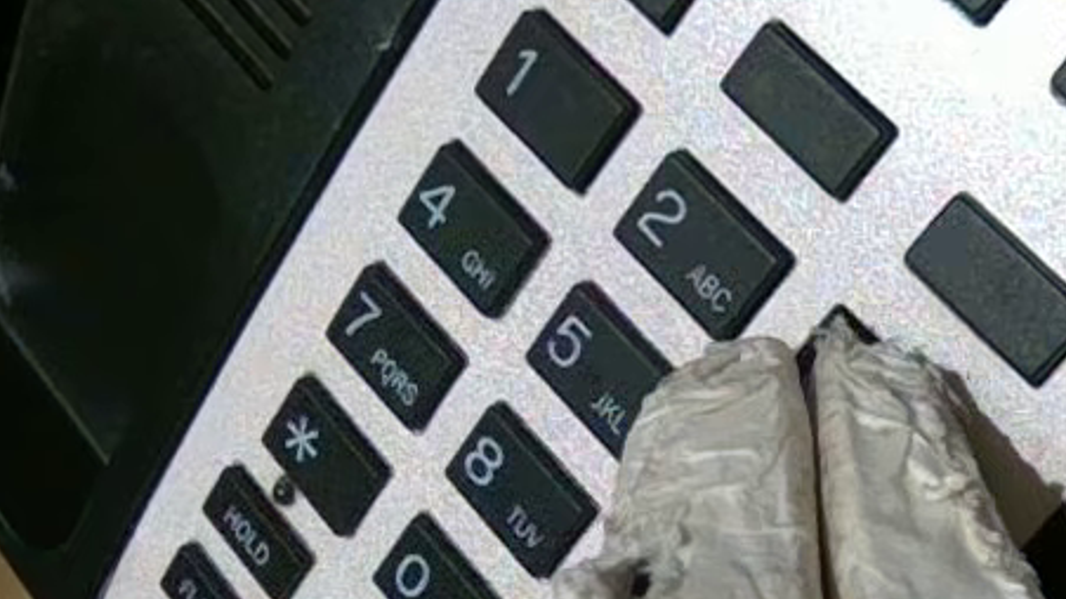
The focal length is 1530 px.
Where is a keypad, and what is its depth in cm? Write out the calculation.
Position in the image: (692, 234)
Opposite edges: (645, 190), (760, 305)
Apparent size = sqrt((760 - 645)^2 + (305 - 190)^2) = 163 px
Physical size ≈ 1.5 cm
Distance from the camera = focal length * physical size / apparent size = 1530 * 1.5 / 163 = 14.1 cm
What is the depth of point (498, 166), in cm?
14.1
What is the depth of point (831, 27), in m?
0.122
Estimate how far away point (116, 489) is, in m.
0.176
